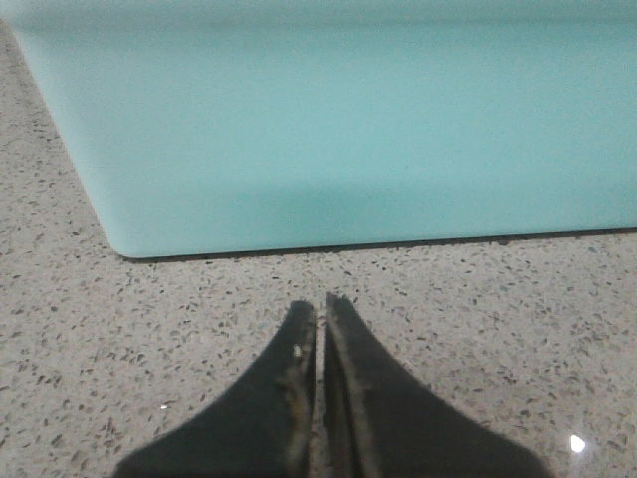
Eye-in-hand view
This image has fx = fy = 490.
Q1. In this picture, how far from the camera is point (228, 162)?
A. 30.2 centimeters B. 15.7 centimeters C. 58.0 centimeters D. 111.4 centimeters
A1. B

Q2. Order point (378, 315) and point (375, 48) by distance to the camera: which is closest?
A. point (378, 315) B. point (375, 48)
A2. B

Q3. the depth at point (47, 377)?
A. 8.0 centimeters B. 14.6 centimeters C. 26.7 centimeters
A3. B

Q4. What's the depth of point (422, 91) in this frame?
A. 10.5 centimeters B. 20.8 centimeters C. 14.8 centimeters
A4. C

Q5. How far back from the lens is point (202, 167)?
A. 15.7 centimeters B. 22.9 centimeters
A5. A

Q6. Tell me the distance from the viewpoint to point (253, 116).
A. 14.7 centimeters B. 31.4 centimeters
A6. A

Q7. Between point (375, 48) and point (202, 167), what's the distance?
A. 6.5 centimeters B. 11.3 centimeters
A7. A

